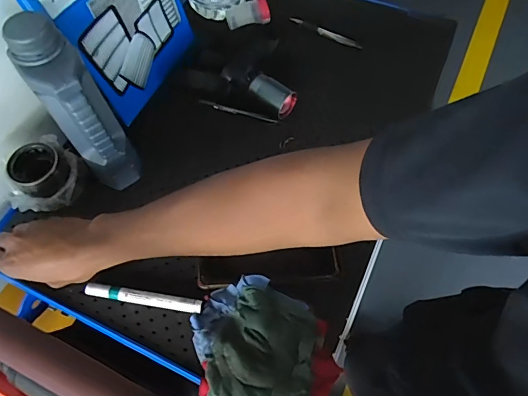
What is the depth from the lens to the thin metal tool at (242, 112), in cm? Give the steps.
Edge pixels: (199, 101), (277, 122)
Actual span parallel to the image plane ≈ 12.2 cm
Apparent span = √((277 - 199)² + (122 - 101)²) = 81 px
Focal length ≈ 410 px
Distance = focal length × actual span / apparent span = 410 × 12.2 / 81 = 61.8 cm
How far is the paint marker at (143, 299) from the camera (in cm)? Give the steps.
Edge pixels: (84, 288), (202, 308)
Actual span parallel to the image plane ≈ 14.3 cm
Apparent span = √((202 - 84)² + (308 - 288)²) = 120 px
Distance = focal length × actual span / apparent span = 410 × 14.3 / 120 = 48.9 cm
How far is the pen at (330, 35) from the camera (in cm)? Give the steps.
Edge pixels: (289, 19), (362, 48)
Actual span parallel to the image plane ≈ 13.1 cm
Apparent span = √((362 - 289)² + (48 - 19)²) = 79 px
Distance = focal length × actual span / apparent span = 410 × 13.1 / 79 = 68.0 cm
